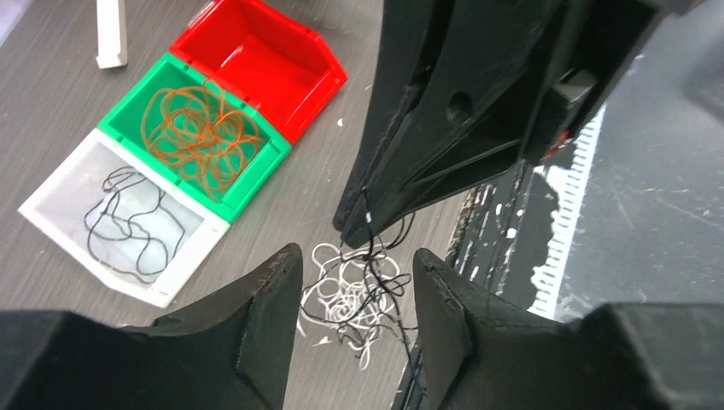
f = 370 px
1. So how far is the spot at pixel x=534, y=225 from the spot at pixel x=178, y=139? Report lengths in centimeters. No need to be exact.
Approximately 47 cm.
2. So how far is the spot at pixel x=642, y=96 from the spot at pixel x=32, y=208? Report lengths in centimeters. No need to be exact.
Approximately 77 cm.
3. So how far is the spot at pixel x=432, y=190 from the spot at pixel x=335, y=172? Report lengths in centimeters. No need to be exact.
Approximately 33 cm.
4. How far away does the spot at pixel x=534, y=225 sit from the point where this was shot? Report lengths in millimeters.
Approximately 463 mm.
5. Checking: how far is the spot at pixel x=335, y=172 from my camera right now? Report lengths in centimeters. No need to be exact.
Approximately 48 cm.
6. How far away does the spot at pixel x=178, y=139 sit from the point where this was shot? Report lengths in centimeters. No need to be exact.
Approximately 48 cm.
